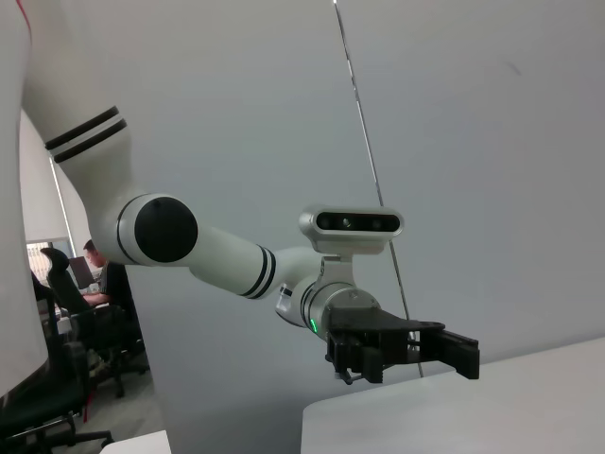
The depth at the point at (x=408, y=278) is 0.903 metres.
Measured from the camera, the point at (x=133, y=41) is 0.903 metres away.
The estimated distance from the point at (x=575, y=255) to the point at (x=444, y=312) is 0.215 metres.
Measured from the camera, the point at (x=209, y=359) is 0.914 metres away.
The point at (x=209, y=359) lies at a distance from the point at (x=133, y=41) of about 0.516 metres.
Measured from the camera, the point at (x=250, y=38) is 0.896 metres away.
The estimated depth of the point at (x=242, y=324) from the camera is 0.910 metres.
